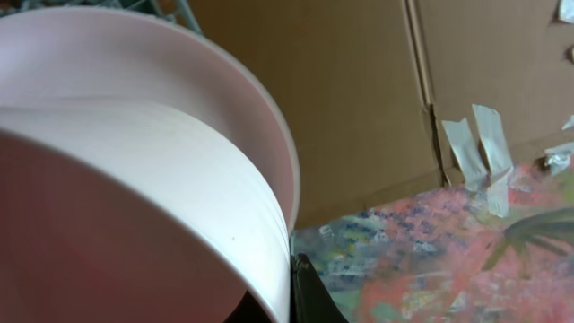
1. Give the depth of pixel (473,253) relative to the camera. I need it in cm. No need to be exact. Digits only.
82
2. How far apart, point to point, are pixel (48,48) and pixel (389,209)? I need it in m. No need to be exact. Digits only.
0.75
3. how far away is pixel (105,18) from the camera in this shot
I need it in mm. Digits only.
122
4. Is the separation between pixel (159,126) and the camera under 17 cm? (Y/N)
Y
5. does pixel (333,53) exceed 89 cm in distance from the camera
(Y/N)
N
